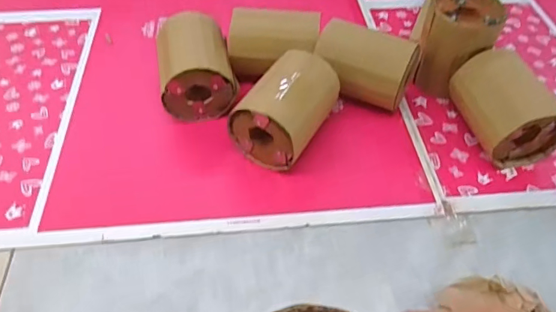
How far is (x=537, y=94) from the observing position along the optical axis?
462 millimetres

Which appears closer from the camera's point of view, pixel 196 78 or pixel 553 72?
pixel 196 78

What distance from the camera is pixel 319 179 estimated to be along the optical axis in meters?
0.50

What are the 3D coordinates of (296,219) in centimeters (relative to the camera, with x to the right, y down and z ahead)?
(1.9, 6.5, 45.9)

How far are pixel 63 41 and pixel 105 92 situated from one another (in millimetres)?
142

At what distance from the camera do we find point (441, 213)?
46.5cm

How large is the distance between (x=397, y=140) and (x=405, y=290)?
0.18 m

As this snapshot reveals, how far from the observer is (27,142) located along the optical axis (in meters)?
0.52

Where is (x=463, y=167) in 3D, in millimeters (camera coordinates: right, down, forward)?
(211, 13, 505)

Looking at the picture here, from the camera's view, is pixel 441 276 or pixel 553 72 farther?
pixel 553 72

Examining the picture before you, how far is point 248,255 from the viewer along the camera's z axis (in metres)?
0.43

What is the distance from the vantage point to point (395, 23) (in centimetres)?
69.8

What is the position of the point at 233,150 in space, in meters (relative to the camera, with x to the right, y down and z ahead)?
(-0.053, -0.007, 0.532)

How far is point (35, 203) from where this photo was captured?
1.534 ft

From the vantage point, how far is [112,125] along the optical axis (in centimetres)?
54.4

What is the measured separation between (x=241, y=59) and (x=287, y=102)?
0.13m

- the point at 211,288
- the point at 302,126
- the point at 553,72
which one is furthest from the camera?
the point at 553,72

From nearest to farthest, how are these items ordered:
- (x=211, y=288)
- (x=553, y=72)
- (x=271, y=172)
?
(x=211, y=288) → (x=271, y=172) → (x=553, y=72)

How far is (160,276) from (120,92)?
276 mm

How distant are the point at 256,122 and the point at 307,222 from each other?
0.381 ft

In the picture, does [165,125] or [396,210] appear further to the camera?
[165,125]

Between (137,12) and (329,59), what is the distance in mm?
350

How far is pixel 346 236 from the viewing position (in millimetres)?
442
